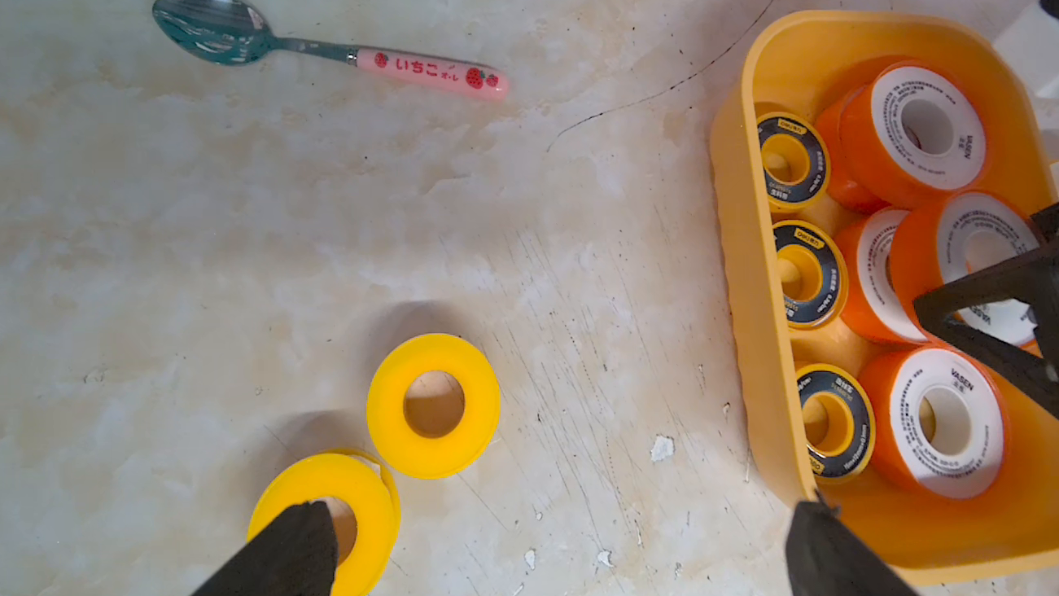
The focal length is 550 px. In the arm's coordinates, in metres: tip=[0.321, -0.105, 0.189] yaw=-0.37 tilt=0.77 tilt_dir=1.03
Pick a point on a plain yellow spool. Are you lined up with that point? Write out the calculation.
Plain yellow spool: at (430, 457)
Spot straight below the gripper: (490, 451)
Error right in the image ≈ -0.027 m
Error up in the image ≈ 0.000 m
Image right, in the arm's axes = (cos(yaw), sin(yaw)) = (cos(-0.37), sin(-0.37)) = (0.932, -0.362)
Image up, in the arm's axes = (-sin(yaw), cos(yaw)) = (0.362, 0.932)
Move = error right × image right + error up × image up = -0.027 × (0.932, -0.362) + 0.000 × (0.362, 0.932) = (-0.025, 0.010) m
Goal = tip + move = (0.321, -0.105) + (-0.025, 0.010) = (0.296, -0.095) m
Distance to move = √((-0.025)² + 0.010²) = 0.027 m
Lined up (within 0.02 m)? 0.027 ≥ 0.02, so no
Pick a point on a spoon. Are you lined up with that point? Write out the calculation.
Spoon: at (212, 22)
Spot straight below the gripper: (490, 451)
Error right in the image ≈ -0.142 m
Error up in the image ≈ 0.190 m
Image right, in the arm's axes = (cos(yaw), sin(yaw)) = (cos(-0.37), sin(-0.37)) = (0.932, -0.362)
Image up, in the arm's axes = (-sin(yaw), cos(yaw)) = (0.362, 0.932)
Move = error right × image right + error up × image up = -0.142 × (0.932, -0.362) + 0.190 × (0.362, 0.932) = (-0.064, 0.228) m
Goal = tip + move = (0.321, -0.105) + (-0.064, 0.228) = (0.257, 0.123) m
Distance to move = √((-0.064)² + 0.228²) = 0.237 m
Lined up (within 0.02 m)? 0.237 ≥ 0.02, so no
